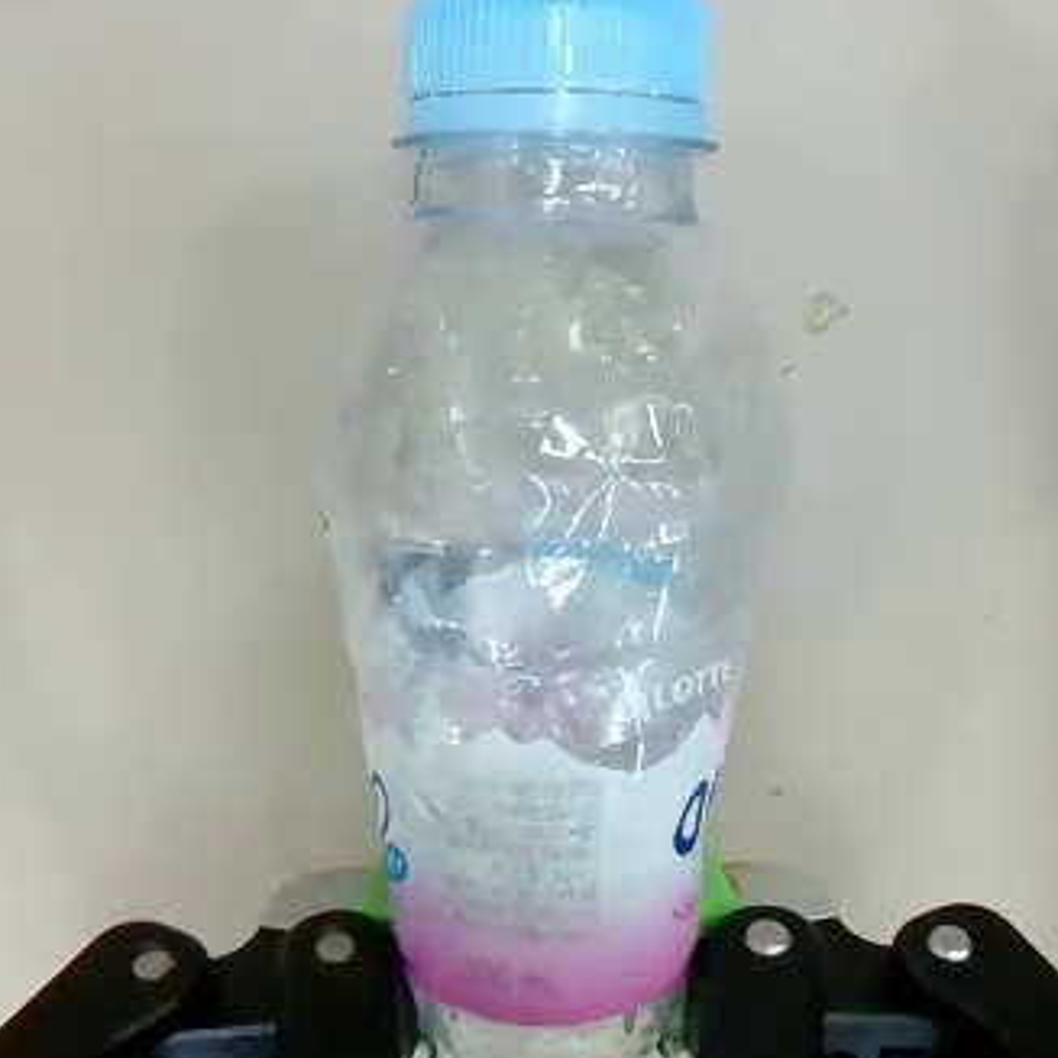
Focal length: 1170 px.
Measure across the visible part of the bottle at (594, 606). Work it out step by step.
Real size: about 3.7 cm
Endpoints: (340, 573), (744, 626)
Apparent size = sqrt((744 - 340)^2 + (626 - 573)^2) = 407 px
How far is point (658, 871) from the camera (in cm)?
10.5
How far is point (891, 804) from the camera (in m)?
0.18
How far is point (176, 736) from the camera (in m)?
0.18
